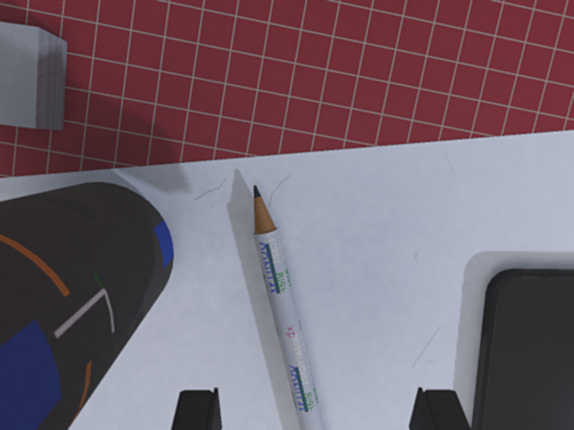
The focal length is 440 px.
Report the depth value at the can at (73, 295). 0.083 metres
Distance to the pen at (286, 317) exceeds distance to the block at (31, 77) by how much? 0.028 metres
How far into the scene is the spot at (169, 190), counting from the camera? 0.165 metres
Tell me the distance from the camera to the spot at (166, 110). 0.160 metres
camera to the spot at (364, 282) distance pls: 0.175 metres
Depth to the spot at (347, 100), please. 0.163 metres
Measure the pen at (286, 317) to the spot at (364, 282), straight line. 0.035 metres
